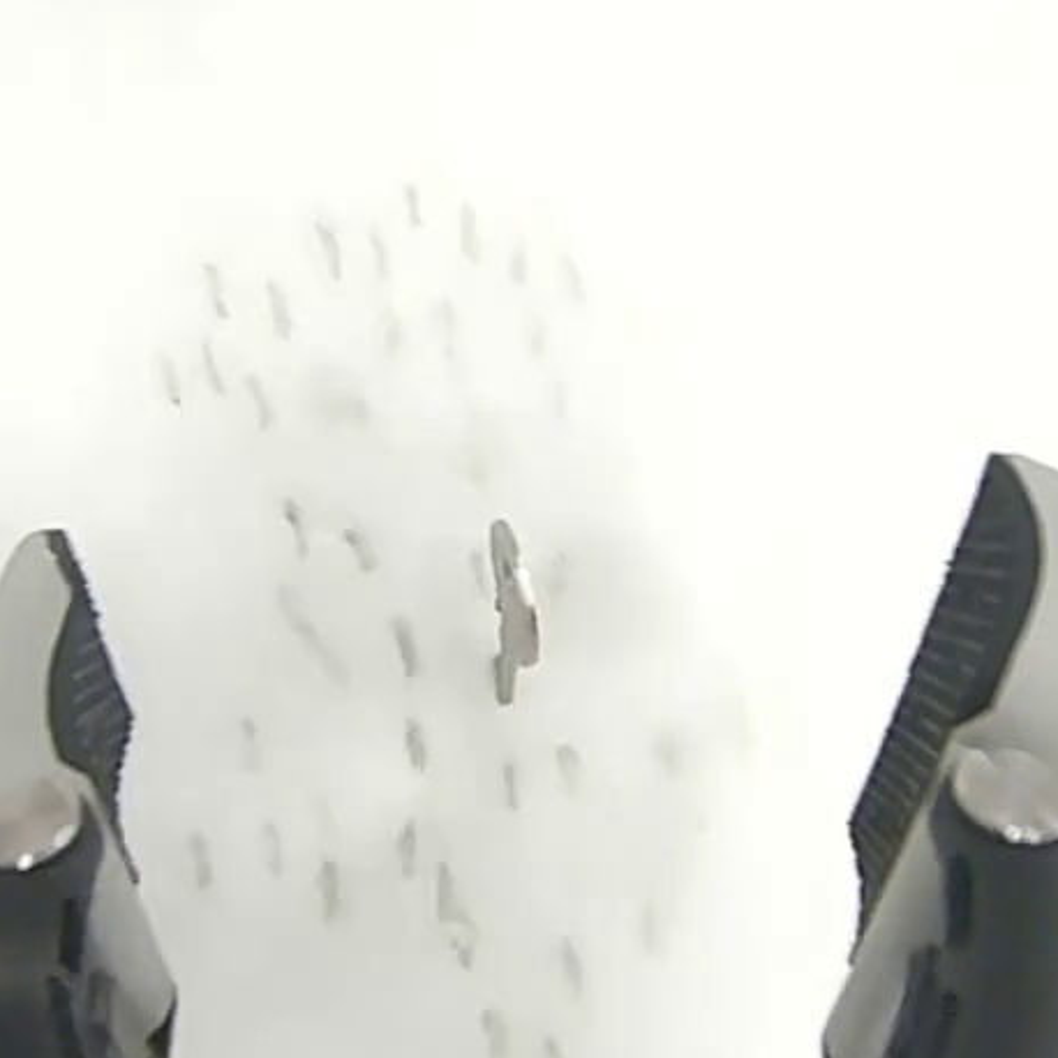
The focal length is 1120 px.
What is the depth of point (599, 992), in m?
0.166
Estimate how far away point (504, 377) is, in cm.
16.6
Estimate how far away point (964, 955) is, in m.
0.073
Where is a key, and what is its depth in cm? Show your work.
Position in the image: (518, 608)
Edges: (511, 527), (517, 682)
Span in pixels = sqrt((517 - 511)**2 + (682 - 527)**2) = 155 px
Actual span ~ 2.3 cm
Depth = focal length * actual span / span in pixels = 1120 * 2.3 / 155 = 16.6 cm
